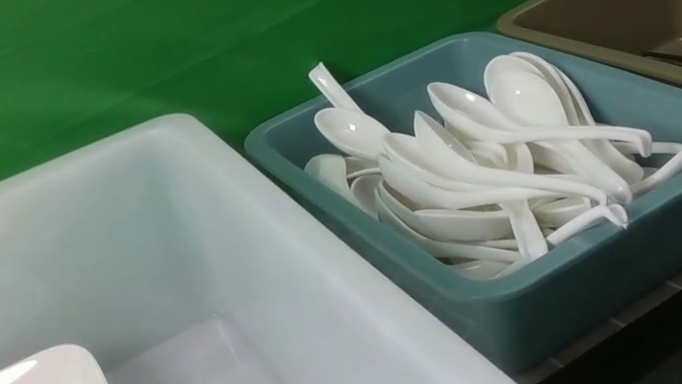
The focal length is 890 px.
In camera coordinates, pixel column 644, row 247 has a depth of 51 cm.
Between pixel column 300, row 18 and pixel column 451, row 155, the one closer to the camera is pixel column 451, row 155.
Looking at pixel column 544, row 82 and pixel column 579, row 8, the camera sits closer to pixel column 544, row 82.
From where the picture was taken, pixel column 119, row 72 is about 62 cm away.
Looking through the camera, pixel column 322, row 118 is about 67 cm away.
distance from pixel column 644, row 247 to pixel column 300, row 18 is roughly 31 cm
